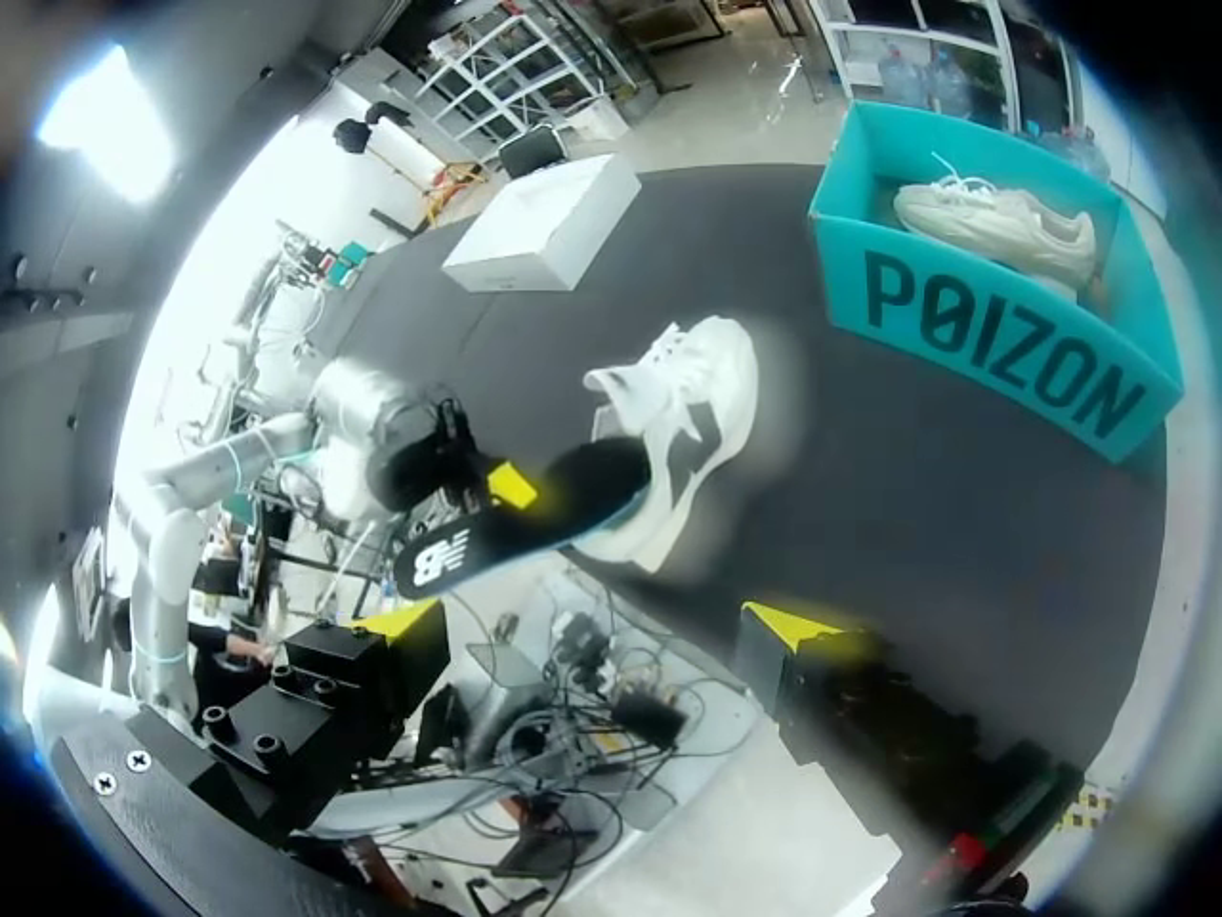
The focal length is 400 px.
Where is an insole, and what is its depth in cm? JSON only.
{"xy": [527, 528], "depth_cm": 31.4}
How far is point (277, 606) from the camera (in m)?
2.026
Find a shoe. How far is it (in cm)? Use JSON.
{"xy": [678, 436], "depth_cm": 36.0}
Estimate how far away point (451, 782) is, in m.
0.673
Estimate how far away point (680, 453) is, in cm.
36.2
